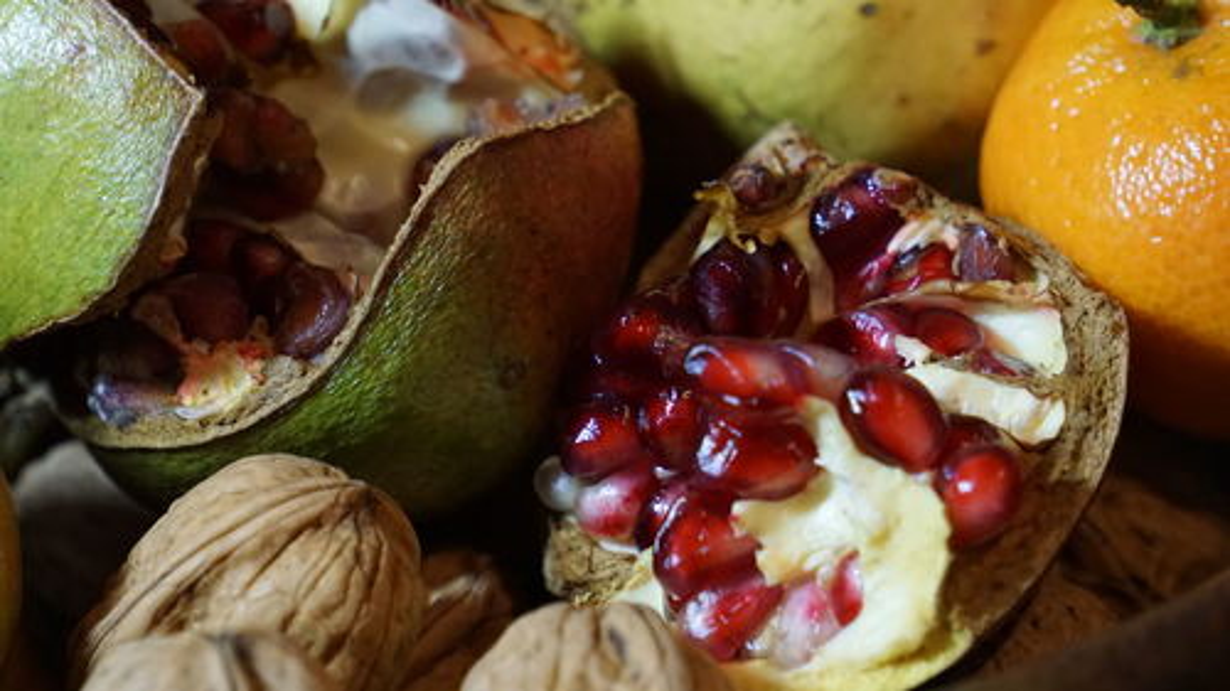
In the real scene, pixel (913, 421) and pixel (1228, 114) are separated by two inches, point to point.
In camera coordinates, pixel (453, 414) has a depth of ten inches.
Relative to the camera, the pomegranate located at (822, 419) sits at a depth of nine inches.
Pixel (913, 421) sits nine inches from the camera.
